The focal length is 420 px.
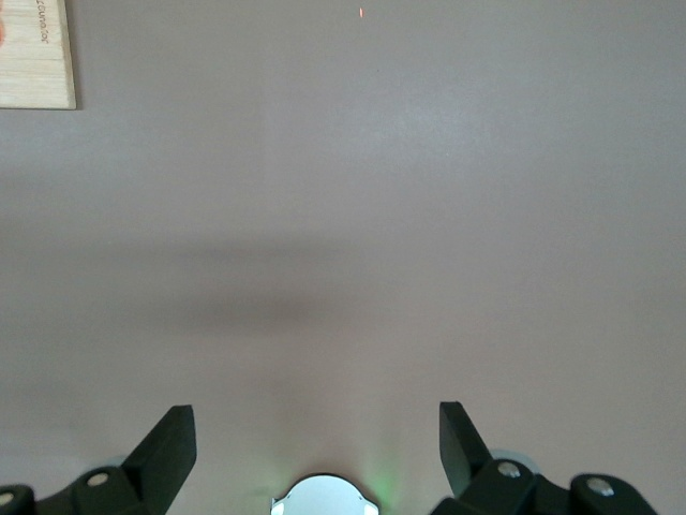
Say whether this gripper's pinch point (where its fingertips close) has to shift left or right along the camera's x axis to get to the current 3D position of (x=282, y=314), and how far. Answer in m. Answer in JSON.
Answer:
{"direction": "left", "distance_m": 0.089}

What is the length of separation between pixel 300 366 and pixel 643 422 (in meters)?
0.58

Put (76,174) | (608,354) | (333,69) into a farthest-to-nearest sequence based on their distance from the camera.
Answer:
(608,354)
(76,174)
(333,69)

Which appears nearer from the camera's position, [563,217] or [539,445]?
[563,217]

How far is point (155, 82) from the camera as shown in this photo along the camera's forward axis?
23.31 inches

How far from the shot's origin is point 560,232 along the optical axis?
62.3 centimetres

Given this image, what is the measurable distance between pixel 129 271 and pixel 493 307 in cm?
57.6

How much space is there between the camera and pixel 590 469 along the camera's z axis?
2.312 ft

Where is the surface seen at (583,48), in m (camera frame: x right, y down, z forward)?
(0.330, -0.291, 0.569)

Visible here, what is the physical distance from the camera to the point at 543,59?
1.880 feet

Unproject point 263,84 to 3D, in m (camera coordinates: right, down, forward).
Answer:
(-0.118, -0.249, 0.589)

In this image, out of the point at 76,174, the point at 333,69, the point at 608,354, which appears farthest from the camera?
the point at 608,354

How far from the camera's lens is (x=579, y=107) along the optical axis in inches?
23.05

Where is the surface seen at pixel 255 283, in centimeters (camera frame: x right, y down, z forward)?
(-14.1, 3.8, 65.0)

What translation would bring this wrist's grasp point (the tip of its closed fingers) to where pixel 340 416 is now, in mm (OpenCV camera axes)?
(2, 204, 530)

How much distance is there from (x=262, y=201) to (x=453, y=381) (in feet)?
1.38

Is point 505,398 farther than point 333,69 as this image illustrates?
Yes

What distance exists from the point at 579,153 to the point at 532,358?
32.3 centimetres

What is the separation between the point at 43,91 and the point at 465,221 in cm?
64.1

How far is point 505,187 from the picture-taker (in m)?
0.61

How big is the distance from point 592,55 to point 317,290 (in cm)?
51.5

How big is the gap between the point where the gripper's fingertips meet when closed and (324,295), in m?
0.49

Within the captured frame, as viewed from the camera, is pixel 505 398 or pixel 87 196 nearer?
pixel 87 196

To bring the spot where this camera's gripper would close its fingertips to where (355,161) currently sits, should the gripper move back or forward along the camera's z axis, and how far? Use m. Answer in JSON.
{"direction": "forward", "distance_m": 0.445}

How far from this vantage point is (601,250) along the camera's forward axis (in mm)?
627

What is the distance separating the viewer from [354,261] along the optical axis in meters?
0.64

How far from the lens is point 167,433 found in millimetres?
129
